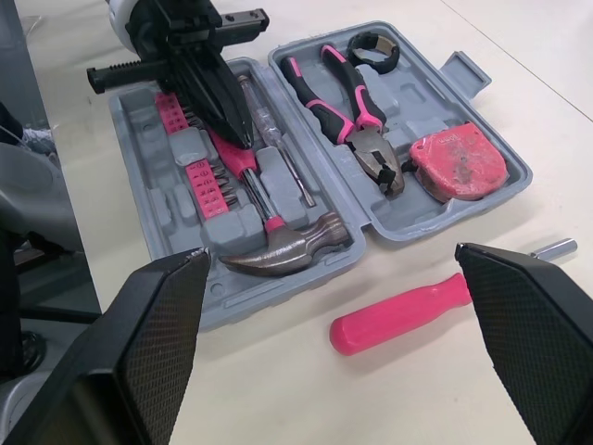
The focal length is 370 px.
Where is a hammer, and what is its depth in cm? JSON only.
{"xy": [291, 250], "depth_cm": 21.3}
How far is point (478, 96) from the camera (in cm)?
31.6
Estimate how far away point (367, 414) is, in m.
0.19
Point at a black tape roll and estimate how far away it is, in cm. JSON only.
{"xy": [367, 41], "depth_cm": 32.0}
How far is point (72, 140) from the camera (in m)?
0.28
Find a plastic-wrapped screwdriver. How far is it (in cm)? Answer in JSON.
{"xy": [266, 125], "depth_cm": 26.7}
